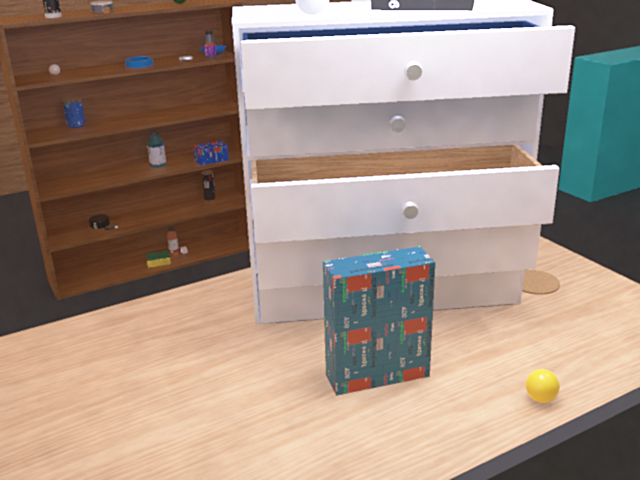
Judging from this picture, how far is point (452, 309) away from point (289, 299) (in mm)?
324

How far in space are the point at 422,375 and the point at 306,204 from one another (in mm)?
350

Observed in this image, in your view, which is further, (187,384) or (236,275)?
(236,275)

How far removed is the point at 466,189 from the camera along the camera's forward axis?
116.8cm

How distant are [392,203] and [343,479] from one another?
434mm

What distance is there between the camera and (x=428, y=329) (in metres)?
1.171

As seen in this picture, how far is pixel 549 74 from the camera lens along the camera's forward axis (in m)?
1.106

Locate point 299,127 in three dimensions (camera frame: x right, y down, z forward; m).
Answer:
(-0.034, -0.189, 1.208)

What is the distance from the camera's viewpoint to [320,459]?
41.08 inches

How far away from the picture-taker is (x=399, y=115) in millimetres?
1217

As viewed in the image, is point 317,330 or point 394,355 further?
point 317,330

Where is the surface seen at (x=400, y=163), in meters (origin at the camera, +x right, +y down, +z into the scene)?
(0.150, -0.143, 1.338)

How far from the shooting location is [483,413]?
3.694 ft

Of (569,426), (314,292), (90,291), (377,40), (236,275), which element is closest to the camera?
(569,426)

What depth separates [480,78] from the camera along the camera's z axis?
1.097 metres

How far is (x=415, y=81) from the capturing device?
42.87 inches

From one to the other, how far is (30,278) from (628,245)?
8.781 ft
